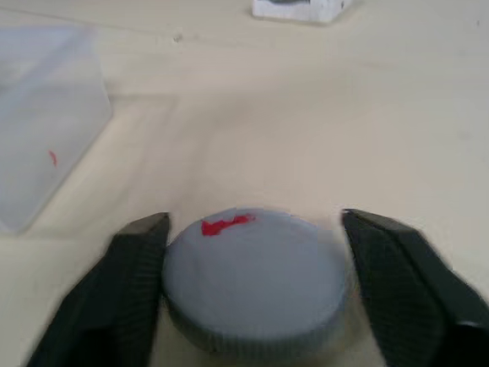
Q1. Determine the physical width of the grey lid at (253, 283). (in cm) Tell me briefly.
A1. The width across the grey lid at (253, 283) works out to 4.7 cm.

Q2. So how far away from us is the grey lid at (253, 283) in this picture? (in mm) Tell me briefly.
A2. The distance from the camera to the grey lid at (253, 283) is 81 mm.

